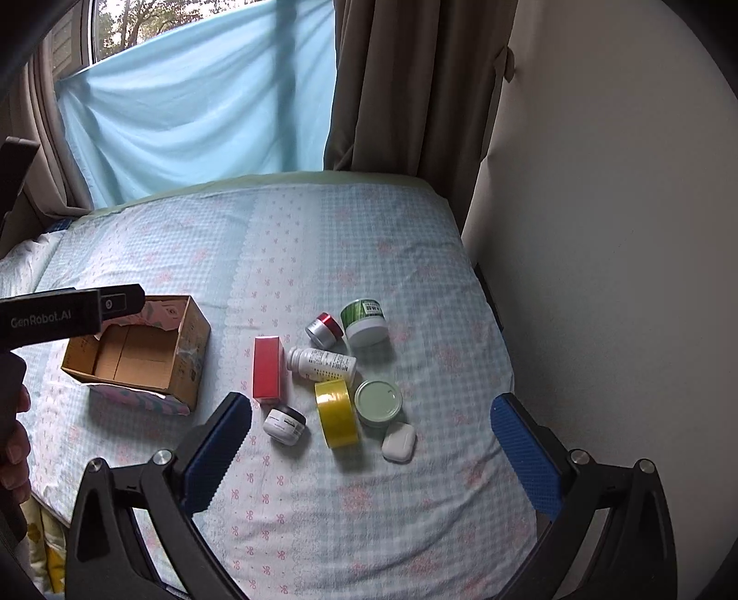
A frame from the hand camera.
[request] The surface at (239, 341) nearer to the lens than the surface at (465, 160)? Reply YES or NO.
[reply] YES
[request] How far off is the surface at (382, 246) from whoever took this picture (inches)? Leave out the unit.
[reply] 24.2
[request] How far from the camera would you say the surface at (418, 122) is (inches)? Leave out the unit.
[reply] 26.8
[request] How far into the scene is the surface at (448, 141), counting from the camera (inches)? Leave out the unit.
[reply] 29.1
[request] The surface at (365, 559) — depth (inches)? Leave out the unit.
[reply] 11.3
[request] Tell me if the surface at (470, 190) is beyond 20 inches from the camera. Reply YES or NO.
[reply] YES
